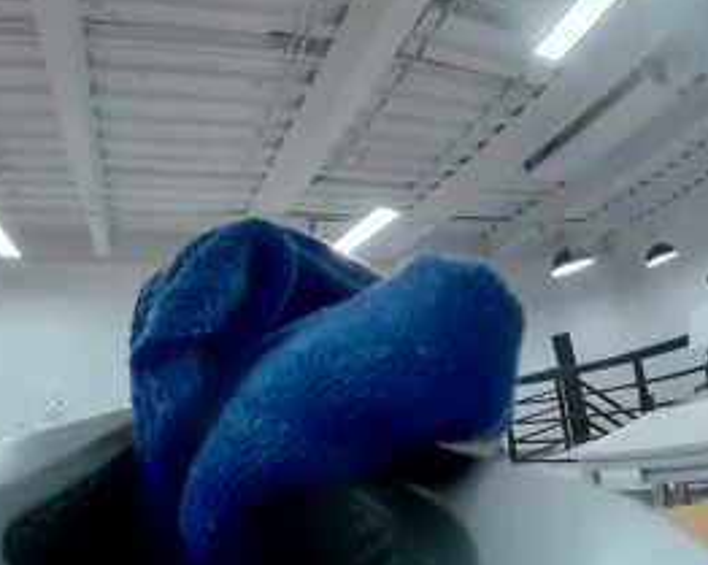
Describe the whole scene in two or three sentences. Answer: A bunched-up blue knitted item fills the middle of the view, close to the camera, with dark shapes below it. Behind it is a large white room with a beamed ceiling, bright light fixtures and two hanging lamps. A dark railing and a white table are on the right.
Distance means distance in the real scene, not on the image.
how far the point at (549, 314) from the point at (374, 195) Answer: approx. 2.67 metres
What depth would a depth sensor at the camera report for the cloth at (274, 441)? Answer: approx. 0.07 metres
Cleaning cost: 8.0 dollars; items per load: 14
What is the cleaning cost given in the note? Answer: 8.0 dollars
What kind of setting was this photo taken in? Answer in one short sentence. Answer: It was taken indoors, in a large room with white walls and a high white ceiling.
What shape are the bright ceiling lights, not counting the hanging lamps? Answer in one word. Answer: Rectangular
